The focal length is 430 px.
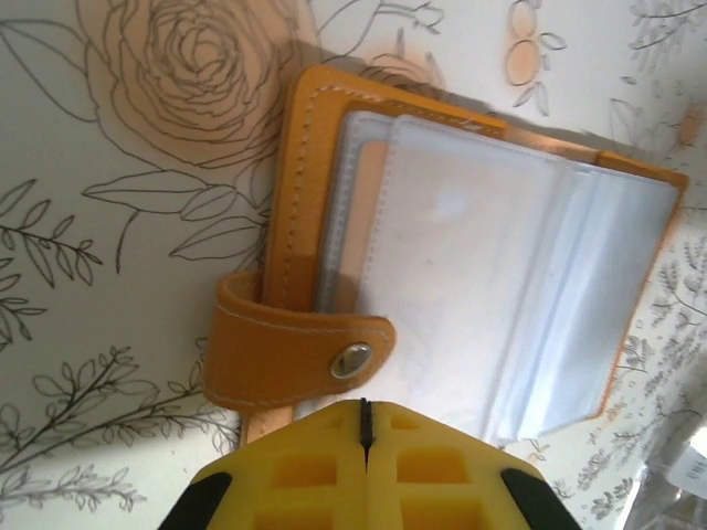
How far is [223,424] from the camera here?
9.8 centimetres

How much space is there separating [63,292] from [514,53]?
0.114 metres

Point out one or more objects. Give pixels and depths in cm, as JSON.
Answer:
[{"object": "snap strap", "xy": [303, 348], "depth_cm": 8.3}]

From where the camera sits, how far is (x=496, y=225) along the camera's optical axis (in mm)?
111

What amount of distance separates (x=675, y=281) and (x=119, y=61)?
238mm

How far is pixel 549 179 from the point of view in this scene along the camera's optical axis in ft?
0.379

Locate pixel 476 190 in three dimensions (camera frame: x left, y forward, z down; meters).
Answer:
(-0.029, 0.104, -0.018)

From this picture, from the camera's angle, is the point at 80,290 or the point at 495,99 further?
the point at 495,99

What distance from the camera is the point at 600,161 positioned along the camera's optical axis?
131 mm

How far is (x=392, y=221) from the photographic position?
0.308 ft

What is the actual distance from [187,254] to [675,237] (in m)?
0.206

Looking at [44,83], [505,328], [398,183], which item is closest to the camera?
[44,83]

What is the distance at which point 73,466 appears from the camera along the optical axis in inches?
3.27

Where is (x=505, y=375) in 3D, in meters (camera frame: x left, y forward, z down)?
(-0.046, 0.134, 0.035)

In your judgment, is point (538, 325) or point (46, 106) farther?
point (538, 325)

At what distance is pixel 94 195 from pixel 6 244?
15 mm

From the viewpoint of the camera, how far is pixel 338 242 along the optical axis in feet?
0.292

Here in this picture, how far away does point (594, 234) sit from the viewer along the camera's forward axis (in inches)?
5.29
